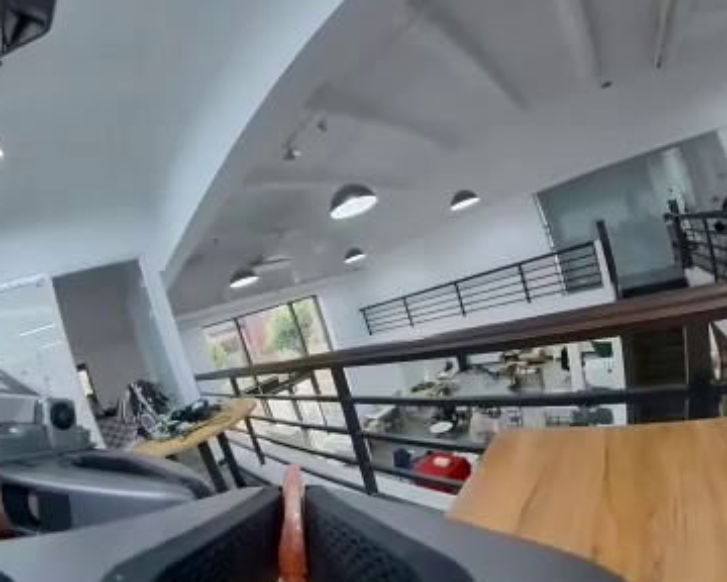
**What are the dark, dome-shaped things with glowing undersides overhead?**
They are pendant lamps hanging from the ceiling.

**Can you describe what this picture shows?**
A tilted view from an upper level of a bright white building, with a dark-railed balcony, wooden tabletops, hanging lamps and a cluttered workspace on the floor below.

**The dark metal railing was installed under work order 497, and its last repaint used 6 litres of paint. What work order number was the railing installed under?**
The railing was installed under work order 497.

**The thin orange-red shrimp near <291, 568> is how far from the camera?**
8 centimeters.

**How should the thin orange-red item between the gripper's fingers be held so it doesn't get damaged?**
Gently, with a light grip.

